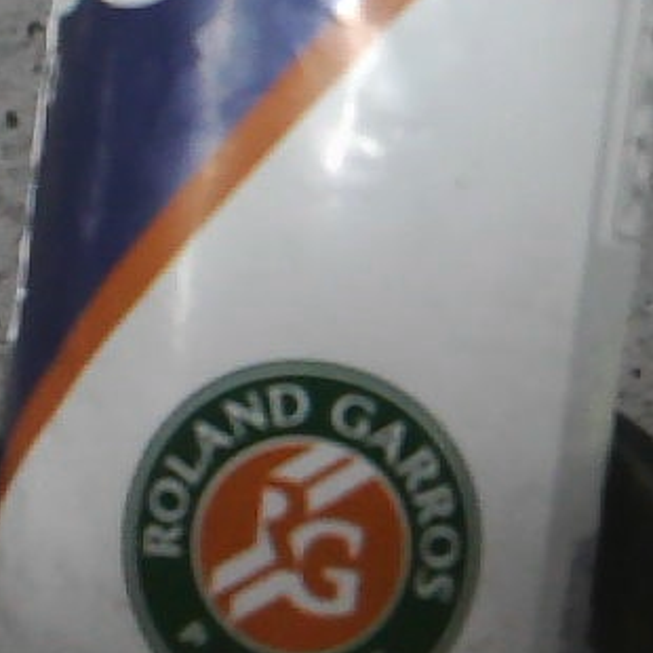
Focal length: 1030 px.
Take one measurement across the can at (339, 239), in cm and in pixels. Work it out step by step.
Real size: about 5.0 cm
Edge pixels: (30, 202), (633, 275)
Size in pixels = sqrt((633 - 30)^2 + (275 - 202)^2) = 607 px
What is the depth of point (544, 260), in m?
0.080
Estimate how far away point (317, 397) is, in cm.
7.8
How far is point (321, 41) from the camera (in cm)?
7.7
